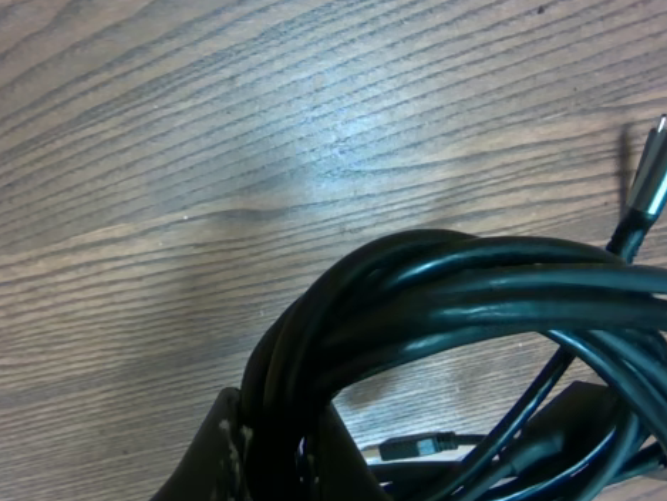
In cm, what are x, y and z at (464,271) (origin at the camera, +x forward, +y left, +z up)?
(9.7, -2.6, -0.4)

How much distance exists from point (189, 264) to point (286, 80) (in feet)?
0.35

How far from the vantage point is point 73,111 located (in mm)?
224

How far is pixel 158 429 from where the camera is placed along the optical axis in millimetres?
246

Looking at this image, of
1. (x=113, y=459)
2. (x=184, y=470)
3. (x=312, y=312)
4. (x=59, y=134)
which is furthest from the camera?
(x=113, y=459)

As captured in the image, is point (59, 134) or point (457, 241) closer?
point (457, 241)

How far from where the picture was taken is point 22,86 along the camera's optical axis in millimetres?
220

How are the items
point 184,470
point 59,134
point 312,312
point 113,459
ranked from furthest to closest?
point 113,459
point 59,134
point 312,312
point 184,470

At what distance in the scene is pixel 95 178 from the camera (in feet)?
0.75

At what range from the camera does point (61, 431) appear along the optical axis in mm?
240

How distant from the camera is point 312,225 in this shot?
0.806 ft

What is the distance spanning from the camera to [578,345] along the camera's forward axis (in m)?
0.10

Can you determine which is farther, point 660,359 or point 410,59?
point 410,59

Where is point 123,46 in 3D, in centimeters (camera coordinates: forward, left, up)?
(22.4, 10.7, 10.4)

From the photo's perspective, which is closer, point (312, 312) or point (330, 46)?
point (312, 312)

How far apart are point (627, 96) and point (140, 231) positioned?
26.8cm

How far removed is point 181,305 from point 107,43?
0.458ft

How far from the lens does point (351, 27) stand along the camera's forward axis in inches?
9.37

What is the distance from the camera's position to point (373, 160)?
0.25 m

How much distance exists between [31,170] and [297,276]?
0.15 metres

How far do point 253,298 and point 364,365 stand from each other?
0.16 m

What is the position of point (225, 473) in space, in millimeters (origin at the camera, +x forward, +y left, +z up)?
(61, 15, -30)

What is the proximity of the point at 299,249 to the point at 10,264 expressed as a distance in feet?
0.50
